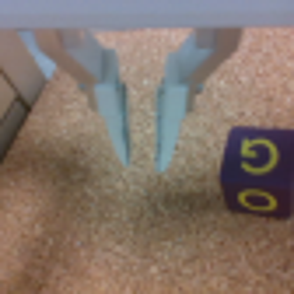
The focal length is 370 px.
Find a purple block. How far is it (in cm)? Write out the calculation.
Pixel: (257, 173)
Edges: (257, 131), (257, 211)
Apparent span = 211 − 131 = 80 px
True span ≈ 4.2 cm
Depth = focal length × true span / apparent span = 370 × 4.2 / 80 = 19.4 cm
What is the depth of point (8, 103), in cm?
30.6
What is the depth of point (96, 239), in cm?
22.2
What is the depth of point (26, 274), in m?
0.22
